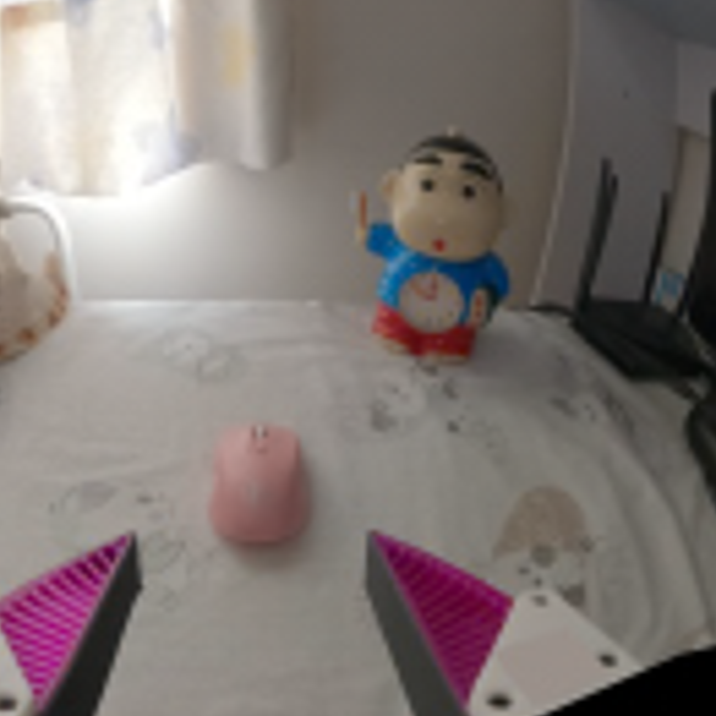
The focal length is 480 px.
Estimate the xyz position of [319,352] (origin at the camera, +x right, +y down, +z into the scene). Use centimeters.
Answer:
(-3.9, -0.6, 49.1)

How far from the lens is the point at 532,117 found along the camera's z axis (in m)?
0.707

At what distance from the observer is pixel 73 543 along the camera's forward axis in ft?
0.844

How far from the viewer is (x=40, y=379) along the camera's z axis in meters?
0.385

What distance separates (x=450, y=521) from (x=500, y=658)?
10.23 inches

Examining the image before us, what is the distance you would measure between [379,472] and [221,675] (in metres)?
0.194

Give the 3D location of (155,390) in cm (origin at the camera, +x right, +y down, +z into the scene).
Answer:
(-18.1, 3.0, 40.5)

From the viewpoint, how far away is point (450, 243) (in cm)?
41.9

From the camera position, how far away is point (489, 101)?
2.267 ft

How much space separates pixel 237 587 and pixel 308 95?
2.218 ft

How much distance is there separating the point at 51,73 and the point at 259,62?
0.953 ft

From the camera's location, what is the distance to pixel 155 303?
0.535 meters

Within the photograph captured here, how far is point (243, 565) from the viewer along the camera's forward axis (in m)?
0.277

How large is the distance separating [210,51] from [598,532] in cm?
74.0

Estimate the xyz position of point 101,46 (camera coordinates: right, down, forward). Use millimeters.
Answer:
(-291, -391, 431)

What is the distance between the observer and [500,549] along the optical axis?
0.315 m

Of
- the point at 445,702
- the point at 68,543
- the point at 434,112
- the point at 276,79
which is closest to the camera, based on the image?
the point at 445,702

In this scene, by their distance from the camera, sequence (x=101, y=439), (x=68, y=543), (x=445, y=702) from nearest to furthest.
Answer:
1. (x=445, y=702)
2. (x=68, y=543)
3. (x=101, y=439)

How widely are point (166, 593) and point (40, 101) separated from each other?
64.1 cm

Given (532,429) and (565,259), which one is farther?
(565,259)

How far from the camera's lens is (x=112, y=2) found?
0.406 meters

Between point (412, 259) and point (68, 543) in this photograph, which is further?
point (412, 259)

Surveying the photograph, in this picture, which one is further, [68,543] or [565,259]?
[565,259]
